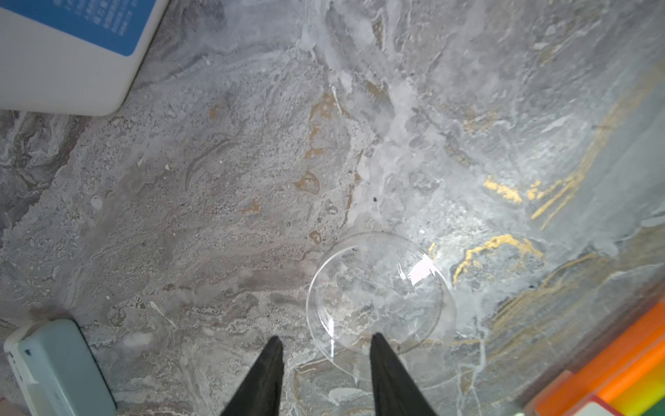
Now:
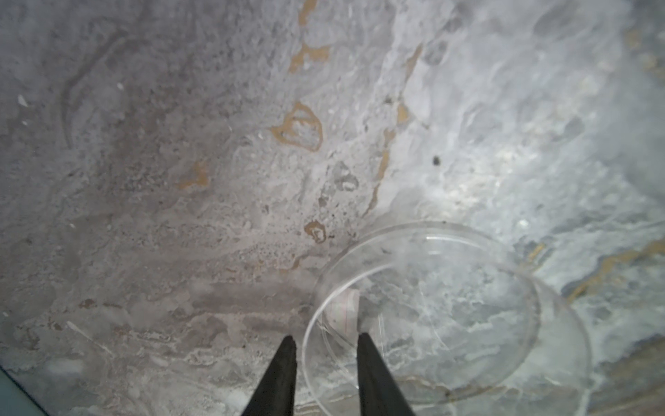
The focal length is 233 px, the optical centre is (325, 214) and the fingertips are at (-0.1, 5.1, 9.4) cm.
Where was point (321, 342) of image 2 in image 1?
[317, 310]
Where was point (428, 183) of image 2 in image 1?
[372, 210]
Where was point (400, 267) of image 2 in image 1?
[362, 257]
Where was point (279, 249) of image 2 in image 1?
[294, 247]
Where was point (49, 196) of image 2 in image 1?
[165, 217]
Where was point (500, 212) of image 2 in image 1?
[409, 225]
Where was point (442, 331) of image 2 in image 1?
[389, 299]
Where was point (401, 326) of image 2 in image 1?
[365, 296]
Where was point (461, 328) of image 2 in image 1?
[399, 296]
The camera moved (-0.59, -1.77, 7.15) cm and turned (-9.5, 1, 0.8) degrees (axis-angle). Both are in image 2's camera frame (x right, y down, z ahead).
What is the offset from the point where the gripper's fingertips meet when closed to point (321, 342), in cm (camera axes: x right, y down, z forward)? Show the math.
Same point in image 1: (317, 310)
Lens distortion: small
Corrected for the turn = (317, 310) rotated by (9.5, -1, -0.8) degrees = (314, 268)
Disparity in y = 268 − 342 = -74 px
Pixels from centre = 268 − 214 = 54 px
Depth = (focal length × move down − pixels from centre × move ahead) / disparity = (233 × (-1.77) − 54 × 7.15) / (-74) = (-412.41 − 386.1) / (-74) = -798.51 / (-74) = 10.8 cm
Right of the camera ≈ -0.2 cm
Down from the camera ≈ 5.5 cm
From the fingertips = (right, down, depth) − fingertips = (-0.2, 5.5, 10.8) − (-0.1, 5.1, 9.4) = (-0.1, 0.4, 1.4) cm
Is that point where the fingertips would close? maybe
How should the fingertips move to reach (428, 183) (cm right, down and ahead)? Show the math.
Same point in image 1: (372, 210)
Lens distortion: small
Corrected for the turn = (372, 210) rotated by (9.5, -1, -0.8) degrees = (368, 170)
Disparity in x = 368 − 428 = -60 px
Pixels from centre = 368 − 325 = 43 px
Depth = (focal length × move right − pixels from centre × move ahead) / disparity = (233 × (-0.59) − 43 × 7.15) / (-60) = (-137.47 − 307.45) / (-60) = -444.92 / (-60) = 7.4 cm
Right of the camera = (x − centre x) × depth / focal length = (428 − 325) × 7.4 / 233 = 3.3 cm
Down from the camera = (y − centre y) × depth / focal length = (183 − 214) × 7.4 / 233 = -1.0 cm
From the fingertips = (right, down, depth) − fingertips = (3.3, -1.0, 7.4) − (-0.1, 5.1, 9.4) = (3.4, -6.1, -2.0) cm
Is that point where the fingertips would close? no
